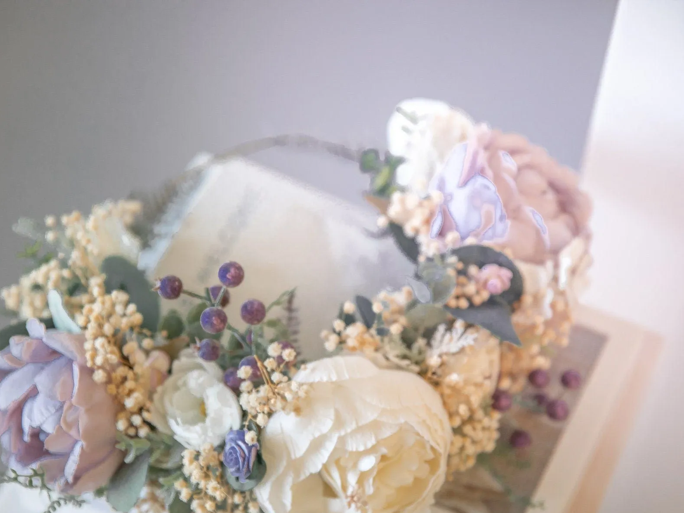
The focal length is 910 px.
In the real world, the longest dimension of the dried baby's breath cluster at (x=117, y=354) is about 6.2 cm.
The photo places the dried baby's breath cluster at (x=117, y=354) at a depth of 33.9 cm.
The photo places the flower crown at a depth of 33.0 cm.
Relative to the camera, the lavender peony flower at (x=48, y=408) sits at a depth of 32.1 cm.
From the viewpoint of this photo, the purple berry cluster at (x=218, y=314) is 33.0 cm away.
